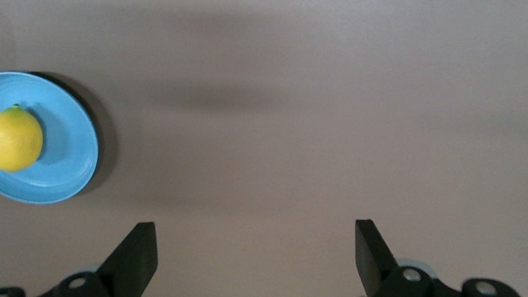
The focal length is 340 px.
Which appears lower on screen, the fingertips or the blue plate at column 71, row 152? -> the fingertips
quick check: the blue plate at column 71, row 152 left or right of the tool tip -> left
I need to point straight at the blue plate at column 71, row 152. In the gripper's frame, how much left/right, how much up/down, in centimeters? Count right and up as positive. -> (-29.0, -5.2)
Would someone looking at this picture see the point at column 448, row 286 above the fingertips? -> no
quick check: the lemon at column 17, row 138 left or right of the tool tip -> left
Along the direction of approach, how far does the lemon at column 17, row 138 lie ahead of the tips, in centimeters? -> 27.6
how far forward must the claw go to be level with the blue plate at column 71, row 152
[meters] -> 0.326
